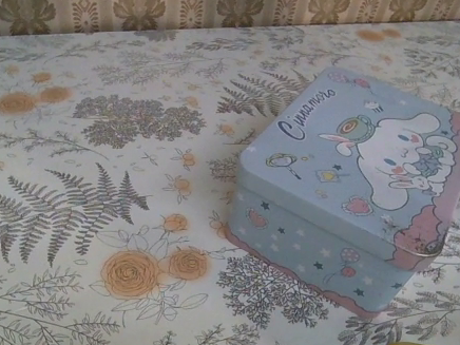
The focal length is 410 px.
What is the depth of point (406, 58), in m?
0.56
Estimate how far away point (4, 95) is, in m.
0.42
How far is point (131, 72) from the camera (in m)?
0.47
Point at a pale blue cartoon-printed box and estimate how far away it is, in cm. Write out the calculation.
Position in the image: (352, 179)
Opposite edges: (247, 148), (447, 228)
Apparent size = √((447 - 247)² + (228 - 148)²) = 215 px
Real size ≈ 12.7 cm
Depth = focal length · real size / apparent size = 410 · 12.7 / 215 = 24.2 cm
